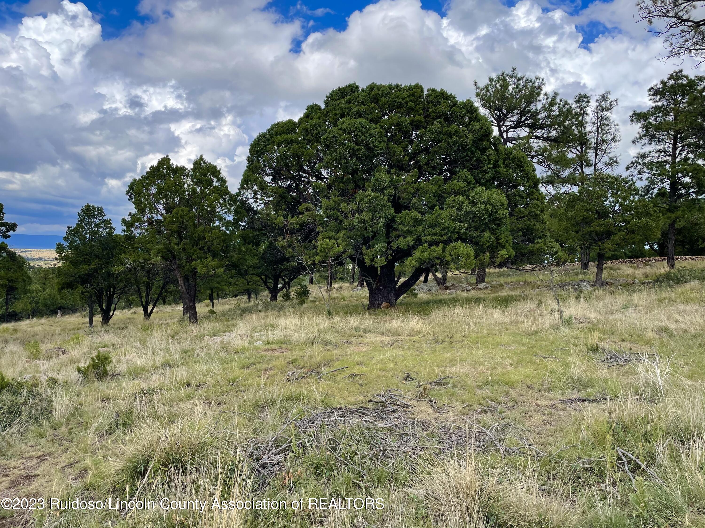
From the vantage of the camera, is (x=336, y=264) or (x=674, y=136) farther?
(x=674, y=136)

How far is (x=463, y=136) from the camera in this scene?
13.4 meters

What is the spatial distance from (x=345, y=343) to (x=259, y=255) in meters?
11.4

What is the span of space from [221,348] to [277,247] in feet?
35.8

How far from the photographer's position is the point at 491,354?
744cm

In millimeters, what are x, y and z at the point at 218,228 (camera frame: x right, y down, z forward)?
(-6475, -1728, 16578)

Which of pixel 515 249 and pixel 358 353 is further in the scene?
pixel 515 249

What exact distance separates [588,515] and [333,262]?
12.1 m

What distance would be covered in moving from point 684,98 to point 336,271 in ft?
71.2

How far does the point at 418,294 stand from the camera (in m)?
22.1

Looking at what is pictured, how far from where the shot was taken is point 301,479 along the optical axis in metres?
3.15

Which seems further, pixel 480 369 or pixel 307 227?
pixel 307 227

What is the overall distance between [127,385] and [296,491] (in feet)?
14.8

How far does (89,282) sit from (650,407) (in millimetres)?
24874

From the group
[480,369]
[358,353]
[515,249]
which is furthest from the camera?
[515,249]

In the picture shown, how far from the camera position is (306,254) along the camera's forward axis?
1443 centimetres

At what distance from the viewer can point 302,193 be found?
15781 millimetres

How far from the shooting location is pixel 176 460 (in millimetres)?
3445

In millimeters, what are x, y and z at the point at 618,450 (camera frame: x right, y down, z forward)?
(2525, 1768, 3260)

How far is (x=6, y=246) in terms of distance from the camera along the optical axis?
15500 mm

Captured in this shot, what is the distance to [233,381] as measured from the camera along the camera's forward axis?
6254 millimetres

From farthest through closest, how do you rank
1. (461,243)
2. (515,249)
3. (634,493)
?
(515,249) → (461,243) → (634,493)

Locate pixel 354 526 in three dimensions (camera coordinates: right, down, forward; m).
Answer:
(0.02, 2.02, 2.64)
